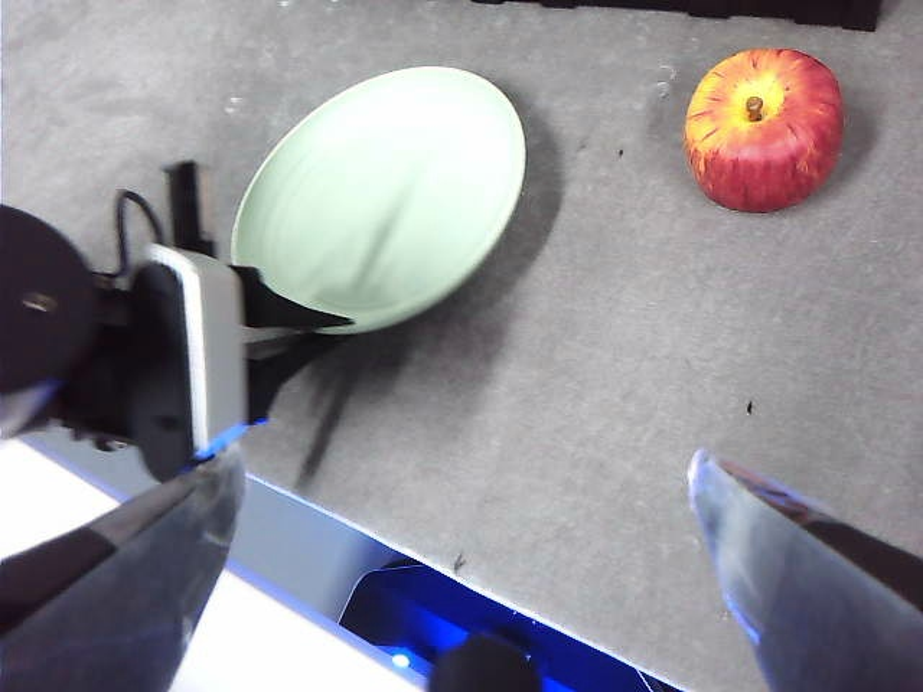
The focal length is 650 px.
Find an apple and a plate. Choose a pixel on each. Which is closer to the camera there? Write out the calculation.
Apple: at (763, 129), depth ≈ 28.8 cm
Plate: at (391, 189), depth ≈ 43.2 cm
Compare the depths: 28.8 < 43.2
Closer: apple
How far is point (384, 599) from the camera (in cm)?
96.0
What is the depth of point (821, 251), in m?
0.320
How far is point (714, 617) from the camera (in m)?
0.284
